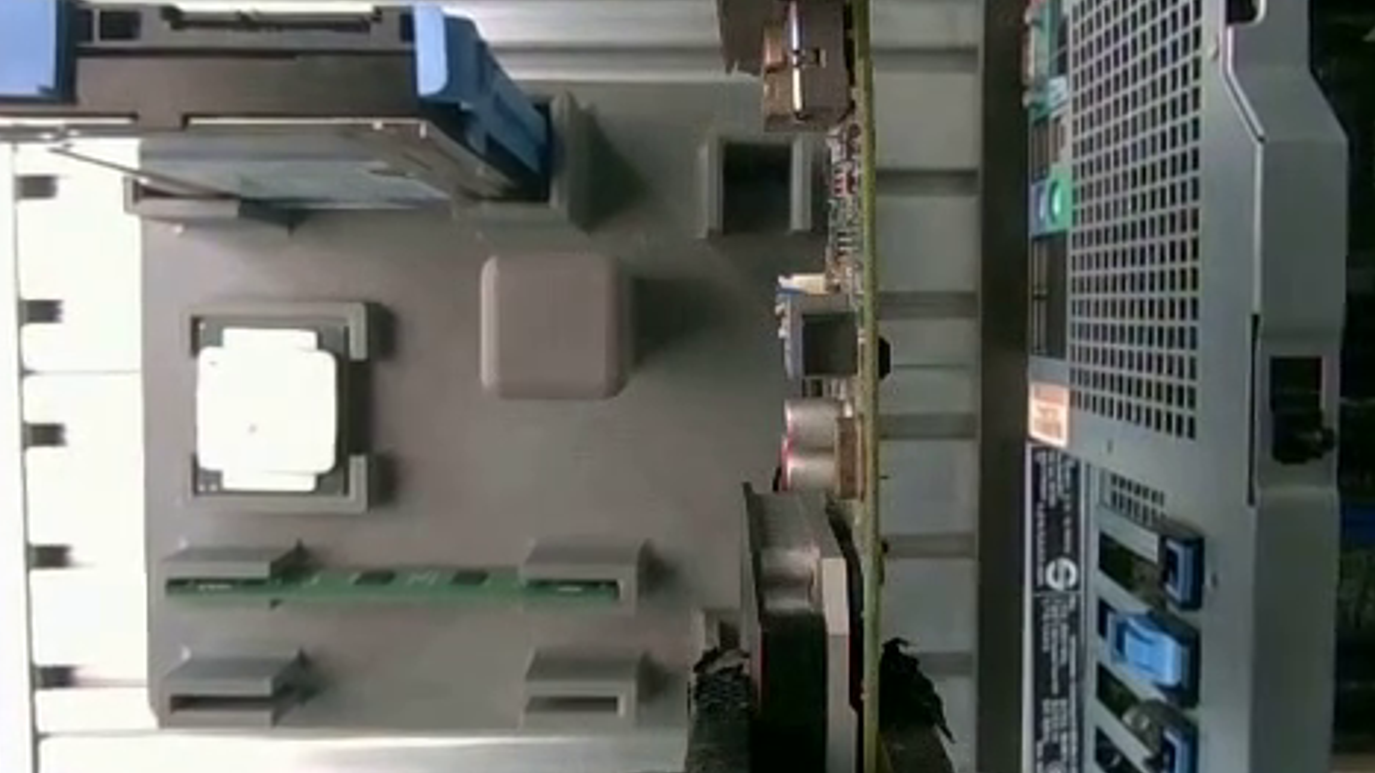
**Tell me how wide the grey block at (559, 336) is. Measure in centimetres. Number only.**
2.9

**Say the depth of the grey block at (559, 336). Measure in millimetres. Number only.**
231

